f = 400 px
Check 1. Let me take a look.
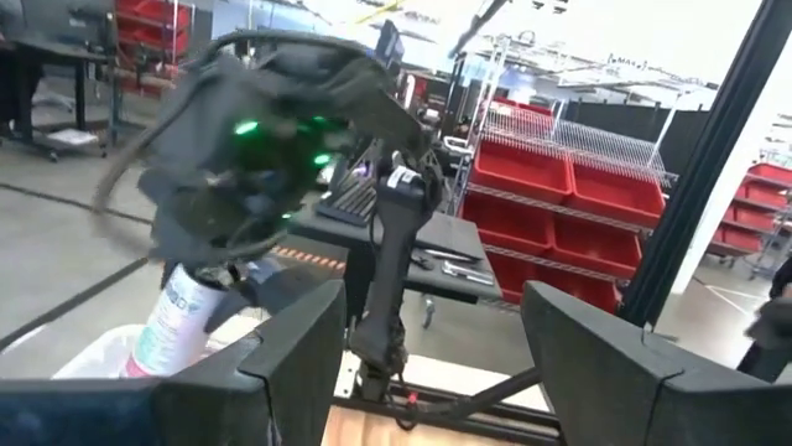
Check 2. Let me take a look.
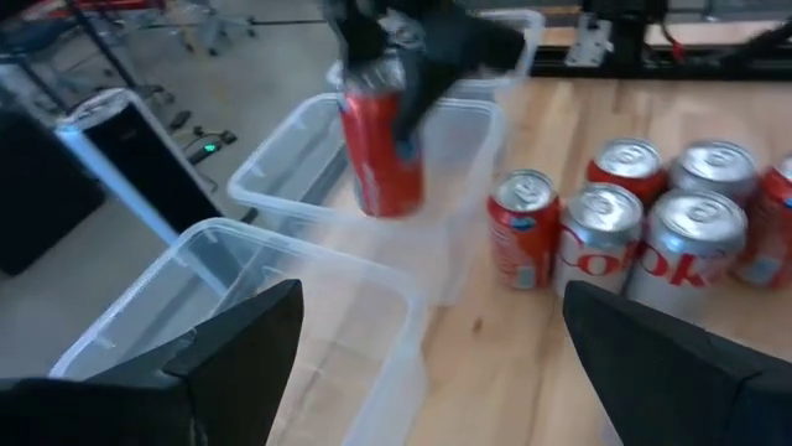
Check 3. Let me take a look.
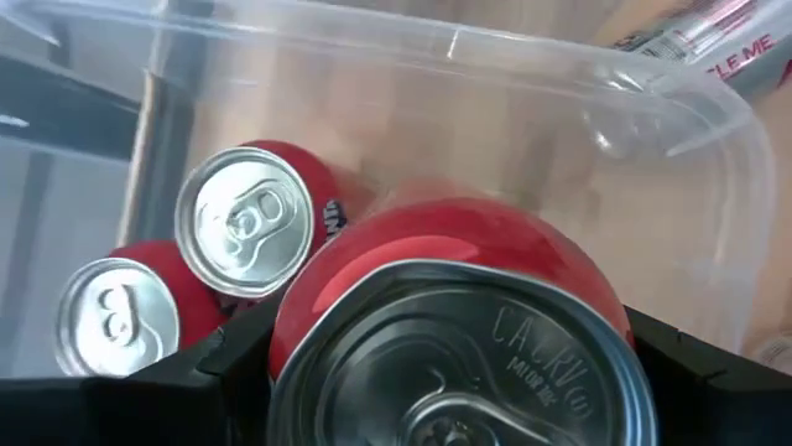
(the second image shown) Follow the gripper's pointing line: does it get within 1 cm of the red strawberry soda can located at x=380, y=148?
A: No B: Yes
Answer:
A
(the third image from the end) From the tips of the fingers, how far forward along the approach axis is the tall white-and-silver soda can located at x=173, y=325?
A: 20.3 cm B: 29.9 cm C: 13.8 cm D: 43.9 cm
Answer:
A
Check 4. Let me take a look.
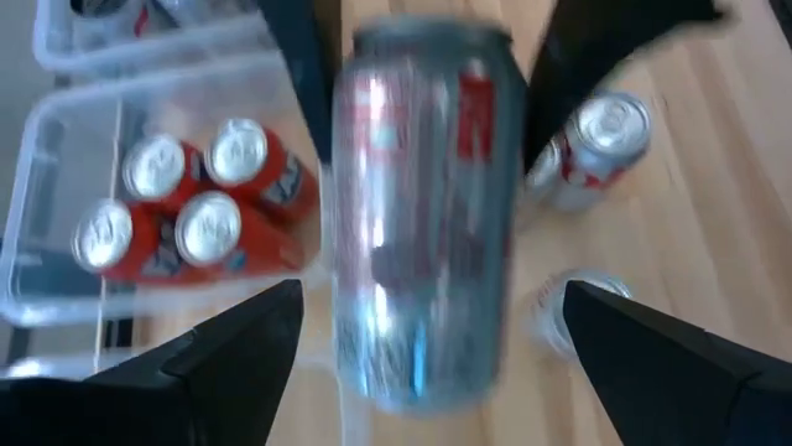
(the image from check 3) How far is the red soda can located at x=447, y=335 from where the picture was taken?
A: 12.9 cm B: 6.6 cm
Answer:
B
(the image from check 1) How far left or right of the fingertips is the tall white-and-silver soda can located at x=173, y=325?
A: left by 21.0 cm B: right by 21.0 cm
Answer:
A
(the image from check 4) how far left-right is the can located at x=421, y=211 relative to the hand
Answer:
Left by 0.4 cm
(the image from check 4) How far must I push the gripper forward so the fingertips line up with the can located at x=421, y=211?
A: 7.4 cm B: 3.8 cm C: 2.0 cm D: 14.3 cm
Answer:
C
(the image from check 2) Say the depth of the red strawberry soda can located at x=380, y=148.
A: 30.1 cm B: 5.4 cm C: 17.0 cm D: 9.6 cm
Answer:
A
